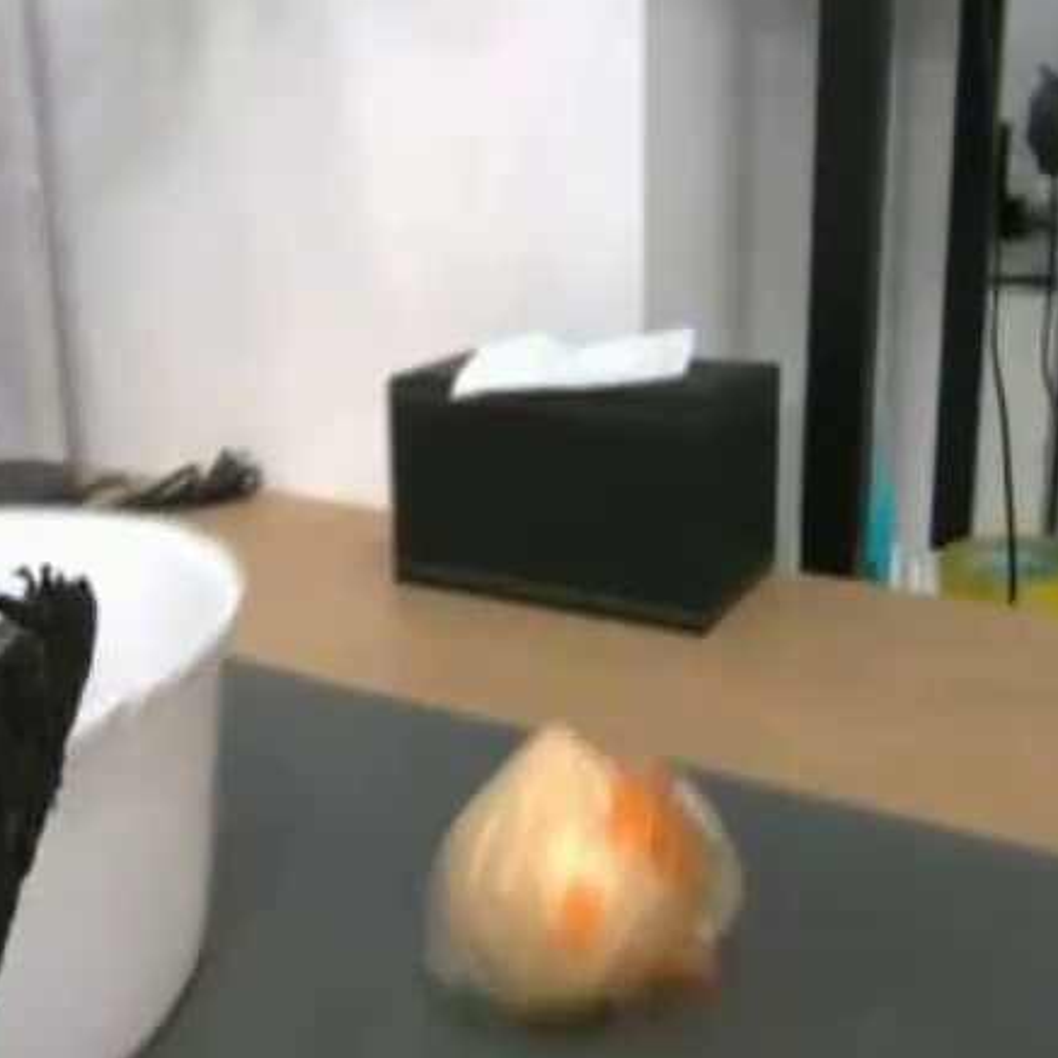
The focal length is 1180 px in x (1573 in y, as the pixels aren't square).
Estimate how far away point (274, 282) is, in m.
0.886
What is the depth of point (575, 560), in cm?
65.9
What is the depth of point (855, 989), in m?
0.366
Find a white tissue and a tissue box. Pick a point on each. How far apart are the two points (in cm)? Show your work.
White tissue: pixel (526, 361), depth ≈ 66.5 cm
Tissue box: pixel (606, 502), depth ≈ 64.1 cm
Offset across the image ≈ 7.5 cm
Depth offset = 66.5 − 64.1 = 2.4 cm
Distance = √(offset across the image² + depth offset²) = √(7.5² + 2.4²) = 7.9 cm
